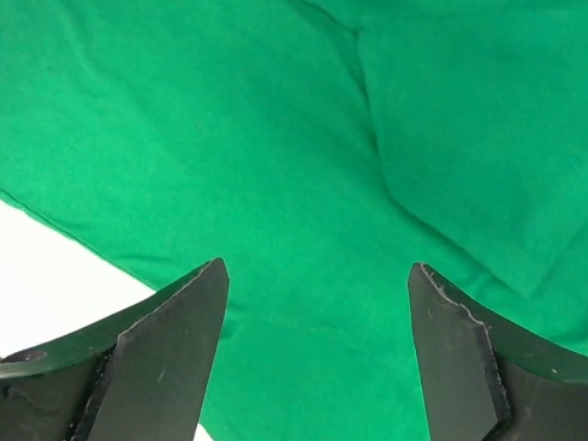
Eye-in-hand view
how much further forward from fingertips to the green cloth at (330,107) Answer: 167 mm.
